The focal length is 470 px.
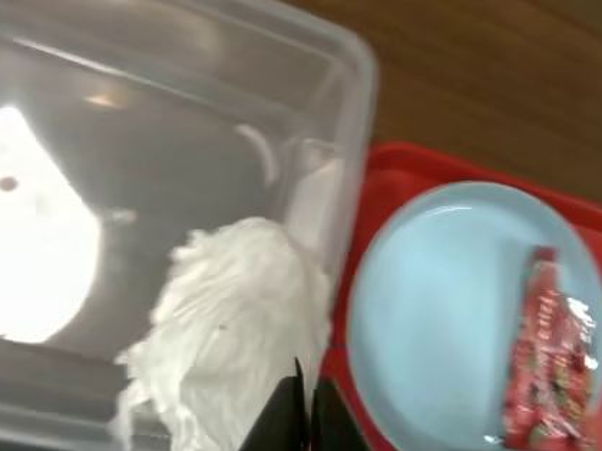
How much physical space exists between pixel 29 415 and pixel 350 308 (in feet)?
0.597

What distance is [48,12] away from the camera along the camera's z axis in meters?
0.244

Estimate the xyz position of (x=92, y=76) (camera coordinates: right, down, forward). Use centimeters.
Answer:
(-12.1, -8.6, 27.3)

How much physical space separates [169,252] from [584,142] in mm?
314

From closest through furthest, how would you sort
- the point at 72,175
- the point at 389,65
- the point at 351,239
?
the point at 72,175 → the point at 351,239 → the point at 389,65

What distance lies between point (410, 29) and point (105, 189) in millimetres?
232

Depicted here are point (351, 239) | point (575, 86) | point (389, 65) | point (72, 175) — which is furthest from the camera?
point (575, 86)

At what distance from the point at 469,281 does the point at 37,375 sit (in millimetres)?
262

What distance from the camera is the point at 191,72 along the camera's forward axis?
0.900ft

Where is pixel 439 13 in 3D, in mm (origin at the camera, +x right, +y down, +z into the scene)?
(101, -154, 338)

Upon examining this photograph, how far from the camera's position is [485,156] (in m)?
0.328

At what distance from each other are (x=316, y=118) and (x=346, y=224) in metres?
0.102

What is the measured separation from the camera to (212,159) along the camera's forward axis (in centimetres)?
28.3

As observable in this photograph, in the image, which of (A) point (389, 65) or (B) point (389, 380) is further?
(A) point (389, 65)

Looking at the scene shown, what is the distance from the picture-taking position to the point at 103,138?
27.1cm

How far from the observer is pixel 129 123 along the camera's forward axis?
0.275 meters

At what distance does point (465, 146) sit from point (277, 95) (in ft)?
0.465

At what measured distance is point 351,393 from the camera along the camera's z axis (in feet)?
0.911

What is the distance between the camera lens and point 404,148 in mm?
299

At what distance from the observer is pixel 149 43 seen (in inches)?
9.64

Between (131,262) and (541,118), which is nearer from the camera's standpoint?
(131,262)

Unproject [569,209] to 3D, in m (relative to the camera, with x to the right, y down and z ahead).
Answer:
(0.193, -0.011, 0.327)

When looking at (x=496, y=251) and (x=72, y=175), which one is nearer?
(x=72, y=175)
